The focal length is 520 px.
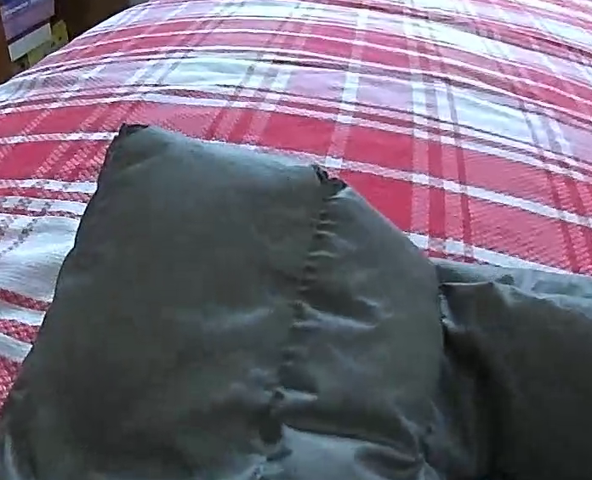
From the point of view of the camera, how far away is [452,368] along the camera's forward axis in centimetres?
10.1

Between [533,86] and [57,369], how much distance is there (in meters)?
0.358

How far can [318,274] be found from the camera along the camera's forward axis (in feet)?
0.309

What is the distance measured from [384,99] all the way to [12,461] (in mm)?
256

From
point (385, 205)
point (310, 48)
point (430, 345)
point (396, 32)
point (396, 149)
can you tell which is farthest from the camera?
point (396, 32)

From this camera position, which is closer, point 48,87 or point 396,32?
point 48,87

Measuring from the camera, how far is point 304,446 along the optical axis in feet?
0.252

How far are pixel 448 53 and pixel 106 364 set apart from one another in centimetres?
35.7

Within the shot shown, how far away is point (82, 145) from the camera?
234mm

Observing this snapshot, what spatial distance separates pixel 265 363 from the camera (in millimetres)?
84

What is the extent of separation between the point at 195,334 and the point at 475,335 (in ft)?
0.181

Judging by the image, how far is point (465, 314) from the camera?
0.101 m

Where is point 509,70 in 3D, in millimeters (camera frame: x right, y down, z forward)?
(160, -132, 358)

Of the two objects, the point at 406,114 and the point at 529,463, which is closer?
the point at 529,463

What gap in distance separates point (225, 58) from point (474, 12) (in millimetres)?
323

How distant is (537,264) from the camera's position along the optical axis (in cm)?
18.5

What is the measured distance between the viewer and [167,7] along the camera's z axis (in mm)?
445

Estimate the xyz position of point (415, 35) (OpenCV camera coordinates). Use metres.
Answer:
(0.098, -0.168, 0.396)

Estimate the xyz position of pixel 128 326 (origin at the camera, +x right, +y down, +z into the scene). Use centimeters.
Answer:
(-2.8, 1.4, 8.5)

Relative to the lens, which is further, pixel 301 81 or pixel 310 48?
pixel 310 48

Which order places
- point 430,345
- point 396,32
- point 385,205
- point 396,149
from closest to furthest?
point 430,345, point 385,205, point 396,149, point 396,32

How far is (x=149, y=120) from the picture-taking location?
253 mm

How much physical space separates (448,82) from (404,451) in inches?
11.13
